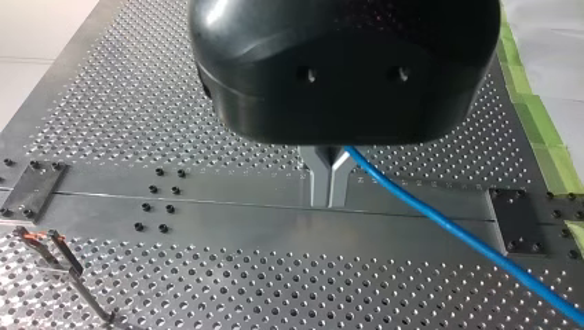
Prompt: does the spot at pixel (x=486, y=293) exceed 79 cm in distance from the camera
Response: no

Prompt: What's the distance from my viewpoint to the spot at pixel (x=128, y=242) in centimetres?
Response: 50.5 cm

Prompt: What's the z-distance of the spot at pixel (x=86, y=305) from the camera in centimetres?
Response: 45.4 cm

